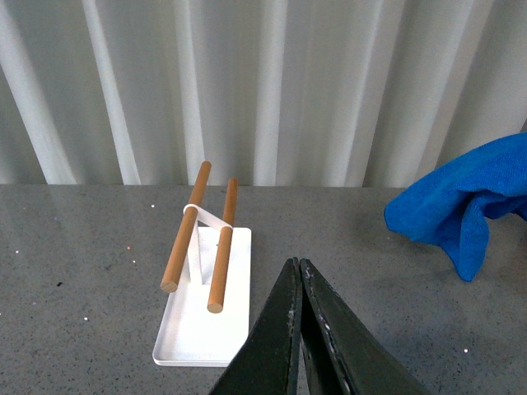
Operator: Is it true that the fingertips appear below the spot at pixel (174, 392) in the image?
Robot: nope
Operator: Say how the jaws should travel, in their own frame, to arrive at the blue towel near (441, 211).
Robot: 21.0 centimeters right, 14.1 centimeters down, 26.2 centimeters forward
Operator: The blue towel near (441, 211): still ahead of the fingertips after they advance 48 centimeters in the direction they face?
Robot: nope
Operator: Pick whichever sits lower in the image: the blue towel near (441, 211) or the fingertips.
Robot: the fingertips
